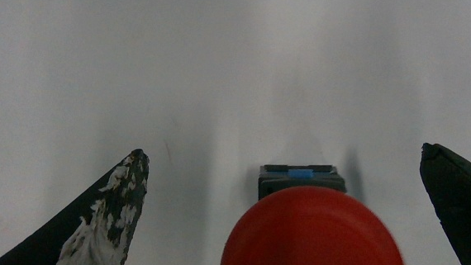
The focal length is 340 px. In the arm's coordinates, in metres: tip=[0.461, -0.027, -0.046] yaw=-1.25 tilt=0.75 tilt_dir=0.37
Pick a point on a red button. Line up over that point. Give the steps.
Red button: at (312, 229)
Where the gripper would land: (285, 159)
Error right in the image ≈ 0.005 m
Error up in the image ≈ -0.015 m
Image right, in the arm's axes = (cos(yaw), sin(yaw)) = (cos(-1.25), sin(-1.25)) = (0.315, -0.949)
Image up, in the arm's axes = (-sin(yaw), cos(yaw)) = (0.949, 0.315)
Move = error right · image right + error up · image up = 0.005 · (0.315, -0.949) + (-0.015) · (0.949, 0.315) = (-0.013, -0.009) m
New position = tip + move = (0.461, -0.027) + (-0.013, -0.009) = (0.448, -0.036) m
Length of the move = √((-0.013)² + (-0.009)²) = 0.016 m
Lined up before moving (within 0.02 m)? 0.016 < 0.02, so yes
